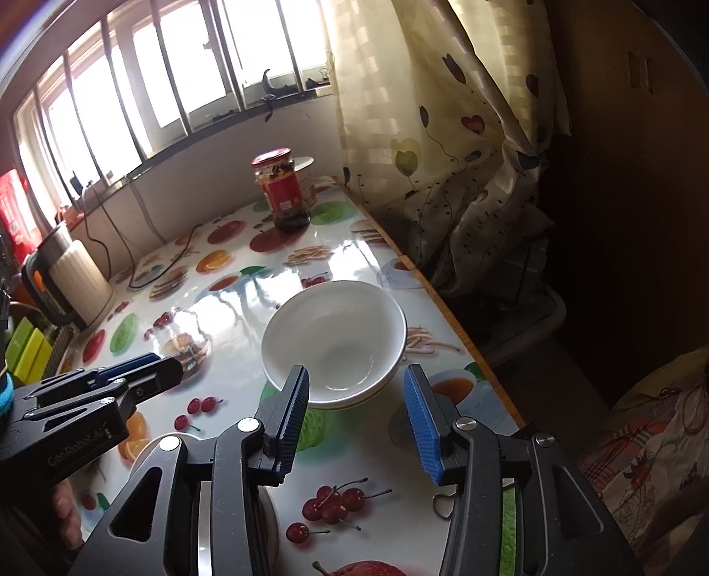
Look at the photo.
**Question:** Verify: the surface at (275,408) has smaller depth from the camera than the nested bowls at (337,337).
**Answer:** Yes.

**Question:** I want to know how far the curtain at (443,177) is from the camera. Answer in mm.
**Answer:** Roughly 455 millimetres.

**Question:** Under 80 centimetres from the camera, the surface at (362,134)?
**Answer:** Yes.

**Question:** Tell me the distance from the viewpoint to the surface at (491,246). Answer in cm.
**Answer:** Roughly 46.5 centimetres.

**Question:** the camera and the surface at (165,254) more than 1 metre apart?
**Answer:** No.

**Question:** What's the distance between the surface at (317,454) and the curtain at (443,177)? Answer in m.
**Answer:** Roughly 0.483 metres.

